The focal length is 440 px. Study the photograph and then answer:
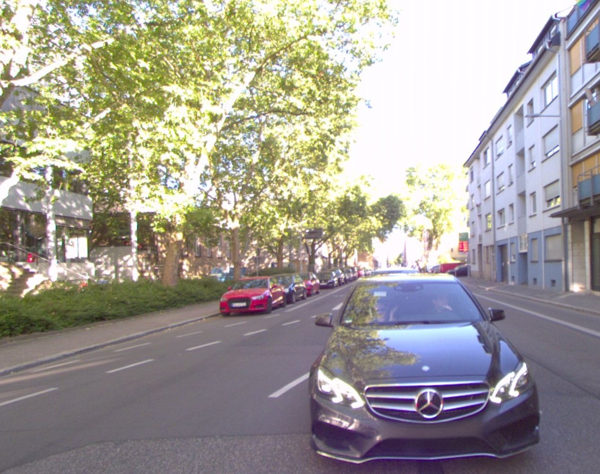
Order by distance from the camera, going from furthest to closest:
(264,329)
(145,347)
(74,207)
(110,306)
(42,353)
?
(74,207) → (110,306) → (264,329) → (145,347) → (42,353)

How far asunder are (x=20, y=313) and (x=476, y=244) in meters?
39.1

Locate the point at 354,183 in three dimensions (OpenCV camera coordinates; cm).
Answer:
(494, -441, 3711)

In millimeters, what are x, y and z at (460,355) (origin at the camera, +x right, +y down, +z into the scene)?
(1328, 966, 3354)

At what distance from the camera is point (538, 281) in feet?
76.9

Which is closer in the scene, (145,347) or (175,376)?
(175,376)

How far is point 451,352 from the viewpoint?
11.9ft

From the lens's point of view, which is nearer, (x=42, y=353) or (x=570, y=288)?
(x=42, y=353)

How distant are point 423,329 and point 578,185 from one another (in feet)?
58.7

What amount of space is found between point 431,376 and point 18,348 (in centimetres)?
1114

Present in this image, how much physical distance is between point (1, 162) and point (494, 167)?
3199 centimetres

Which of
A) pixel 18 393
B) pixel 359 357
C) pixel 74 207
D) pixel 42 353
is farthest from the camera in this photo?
pixel 74 207

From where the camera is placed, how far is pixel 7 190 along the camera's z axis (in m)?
12.7

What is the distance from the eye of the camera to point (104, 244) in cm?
5022

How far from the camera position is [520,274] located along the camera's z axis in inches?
1083

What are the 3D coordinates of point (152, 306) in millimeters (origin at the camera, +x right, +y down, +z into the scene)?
(-5097, 2614, 17379)

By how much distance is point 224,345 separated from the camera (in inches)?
420

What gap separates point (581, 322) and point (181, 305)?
49.6ft

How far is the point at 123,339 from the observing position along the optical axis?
12.4 meters

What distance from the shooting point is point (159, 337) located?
1333 cm

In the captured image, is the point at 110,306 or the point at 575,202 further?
the point at 575,202

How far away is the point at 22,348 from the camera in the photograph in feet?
37.5

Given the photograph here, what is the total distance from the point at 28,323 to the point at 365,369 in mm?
11077
